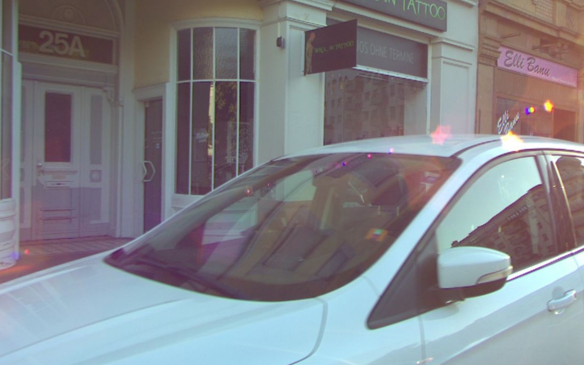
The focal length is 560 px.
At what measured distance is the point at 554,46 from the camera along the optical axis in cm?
1295

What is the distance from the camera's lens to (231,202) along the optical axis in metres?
2.86

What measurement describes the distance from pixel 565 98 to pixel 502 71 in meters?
2.95

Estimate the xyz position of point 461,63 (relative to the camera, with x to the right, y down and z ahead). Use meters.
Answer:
(3.18, -2.14, 10.53)

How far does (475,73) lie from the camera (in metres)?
10.8

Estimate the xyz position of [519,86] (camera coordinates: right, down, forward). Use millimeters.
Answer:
(4763, -1944, 11818)

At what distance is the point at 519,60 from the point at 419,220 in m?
9.90

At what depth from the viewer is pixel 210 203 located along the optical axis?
2.77 metres

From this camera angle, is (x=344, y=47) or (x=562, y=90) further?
(x=562, y=90)

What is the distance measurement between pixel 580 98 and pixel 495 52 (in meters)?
4.08

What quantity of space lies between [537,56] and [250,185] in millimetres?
11196

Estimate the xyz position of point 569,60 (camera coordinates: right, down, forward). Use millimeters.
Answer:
(6552, -2777, 13300)

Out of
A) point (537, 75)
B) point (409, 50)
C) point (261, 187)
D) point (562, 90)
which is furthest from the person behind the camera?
point (562, 90)

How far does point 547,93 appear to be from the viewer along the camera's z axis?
12611 millimetres

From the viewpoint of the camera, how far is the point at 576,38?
43.3 feet

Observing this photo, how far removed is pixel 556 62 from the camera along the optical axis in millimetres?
12888

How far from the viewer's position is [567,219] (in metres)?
3.25

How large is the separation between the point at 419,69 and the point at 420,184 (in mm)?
8470

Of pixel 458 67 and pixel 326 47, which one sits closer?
pixel 326 47

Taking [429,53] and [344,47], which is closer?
[344,47]

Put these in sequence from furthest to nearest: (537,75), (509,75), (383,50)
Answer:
(537,75) → (509,75) → (383,50)

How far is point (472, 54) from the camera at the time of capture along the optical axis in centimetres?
1071

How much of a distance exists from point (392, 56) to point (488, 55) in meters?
2.64
